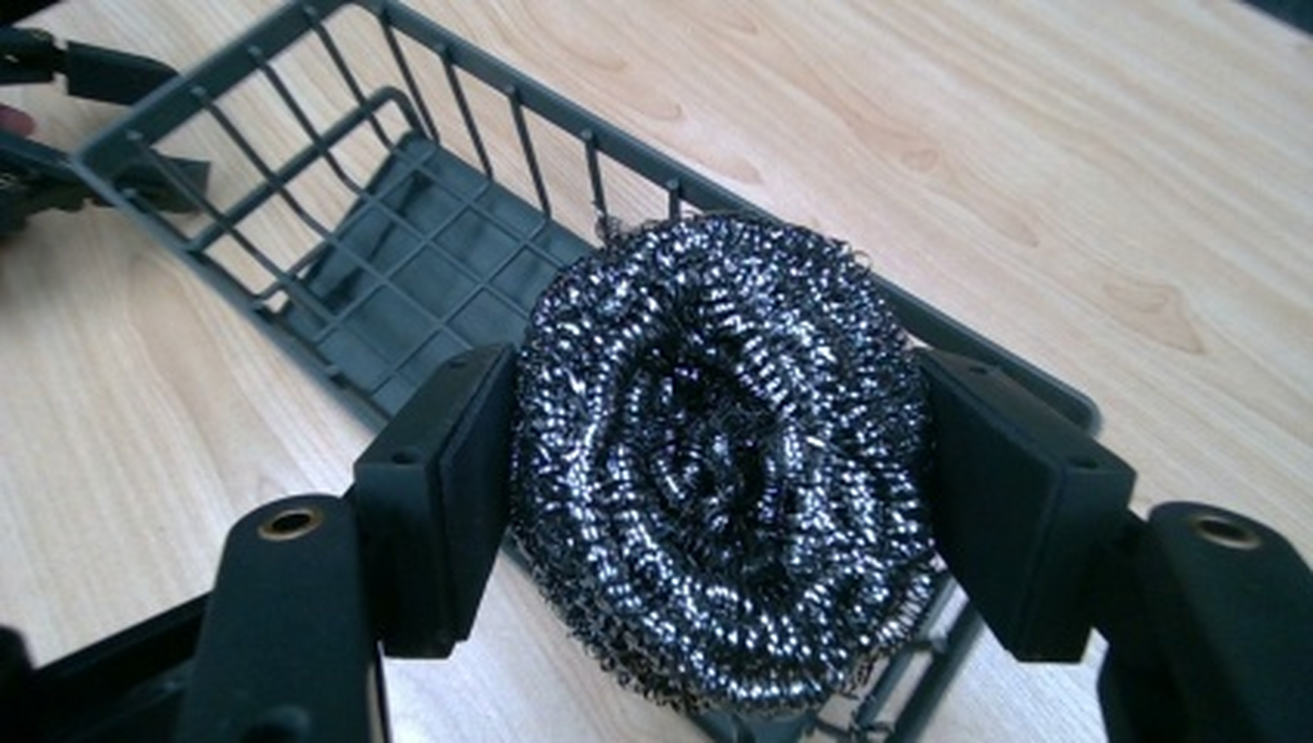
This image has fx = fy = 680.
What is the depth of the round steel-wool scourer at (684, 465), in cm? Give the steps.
Physical size ≈ 5.3 cm
Opposite edges: (515, 465), (924, 465)
Size in the image = 924 − 515 = 409 px
Distance = focal length × physical size / size in the image = 680 × 5.3 / 409 = 8.8 cm
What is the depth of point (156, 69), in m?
0.306
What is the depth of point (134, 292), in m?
0.278
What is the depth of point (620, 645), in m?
0.080
